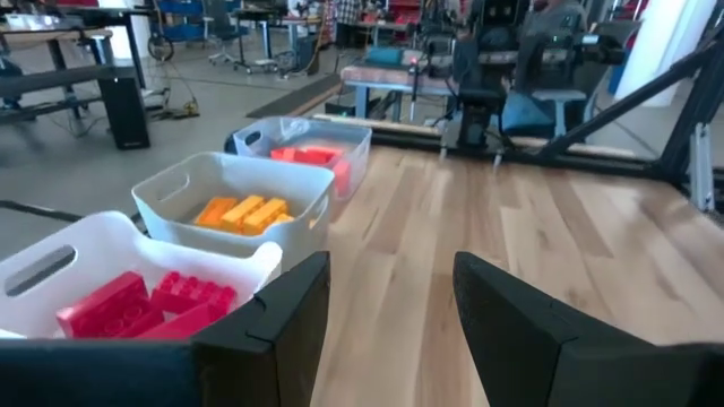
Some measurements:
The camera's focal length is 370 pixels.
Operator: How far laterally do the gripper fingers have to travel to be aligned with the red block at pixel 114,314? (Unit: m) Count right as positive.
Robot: -0.218
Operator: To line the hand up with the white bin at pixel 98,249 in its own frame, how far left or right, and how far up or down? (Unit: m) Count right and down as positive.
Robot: (-0.259, 0.097)
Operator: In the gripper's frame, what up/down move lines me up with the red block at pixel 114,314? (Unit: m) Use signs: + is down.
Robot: 0.132
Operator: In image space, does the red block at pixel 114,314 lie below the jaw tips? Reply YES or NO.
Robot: YES
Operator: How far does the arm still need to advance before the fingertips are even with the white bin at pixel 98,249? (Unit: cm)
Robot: 20.7
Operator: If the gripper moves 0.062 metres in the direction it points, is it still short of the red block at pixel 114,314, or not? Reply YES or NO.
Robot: YES
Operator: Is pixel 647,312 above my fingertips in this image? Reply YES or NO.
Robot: NO
